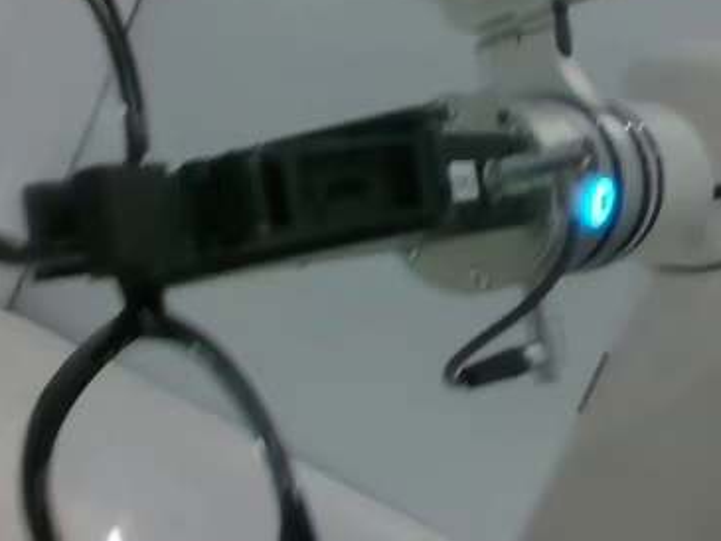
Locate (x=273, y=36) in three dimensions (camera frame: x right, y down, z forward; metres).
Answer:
(-0.057, -0.155, 0.792)

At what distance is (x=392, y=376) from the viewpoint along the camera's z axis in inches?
30.67

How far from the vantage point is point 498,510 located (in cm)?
77.5

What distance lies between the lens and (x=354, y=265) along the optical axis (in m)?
0.780

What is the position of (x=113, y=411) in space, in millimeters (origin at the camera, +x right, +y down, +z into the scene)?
(-148, 85, 718)

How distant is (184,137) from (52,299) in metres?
0.146

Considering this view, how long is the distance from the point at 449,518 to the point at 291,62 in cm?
31.5

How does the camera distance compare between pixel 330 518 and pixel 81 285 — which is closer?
pixel 330 518

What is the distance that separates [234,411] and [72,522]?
0.268 m

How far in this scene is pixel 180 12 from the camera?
805 millimetres

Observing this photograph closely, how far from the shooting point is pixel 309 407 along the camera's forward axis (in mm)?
789

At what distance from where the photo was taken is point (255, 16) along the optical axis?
2.605 ft

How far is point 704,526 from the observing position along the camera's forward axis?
1767mm

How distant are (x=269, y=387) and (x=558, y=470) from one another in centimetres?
19.4

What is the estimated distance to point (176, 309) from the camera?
80.5 cm

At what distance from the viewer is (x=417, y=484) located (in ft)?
2.555

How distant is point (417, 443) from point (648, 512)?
1.075 metres

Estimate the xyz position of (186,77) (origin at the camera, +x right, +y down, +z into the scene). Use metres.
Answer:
(-0.117, -0.130, 0.805)

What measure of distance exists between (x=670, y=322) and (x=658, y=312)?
24 mm
